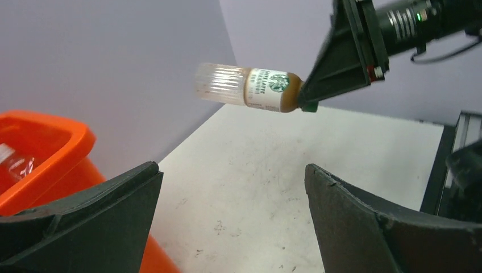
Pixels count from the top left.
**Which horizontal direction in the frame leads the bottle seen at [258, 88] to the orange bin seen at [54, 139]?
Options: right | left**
left

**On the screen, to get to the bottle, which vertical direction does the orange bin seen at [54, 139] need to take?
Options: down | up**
up

